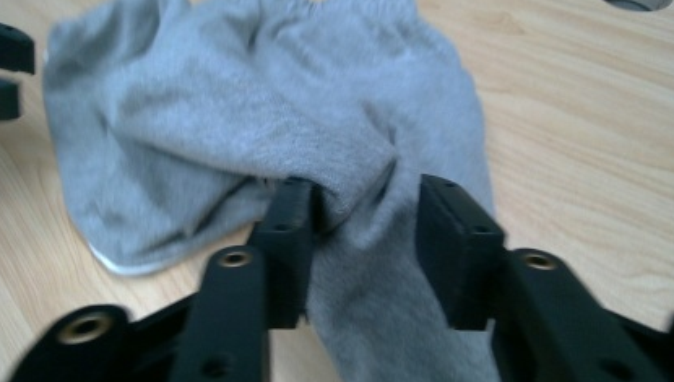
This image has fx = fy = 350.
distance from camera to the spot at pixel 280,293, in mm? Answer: 77mm
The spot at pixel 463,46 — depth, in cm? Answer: 24.7cm
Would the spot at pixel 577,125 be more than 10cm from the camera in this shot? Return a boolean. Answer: true
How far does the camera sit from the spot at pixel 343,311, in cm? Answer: 14.0cm
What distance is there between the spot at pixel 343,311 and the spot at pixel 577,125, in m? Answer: 0.174m
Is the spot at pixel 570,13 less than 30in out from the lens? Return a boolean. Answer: true
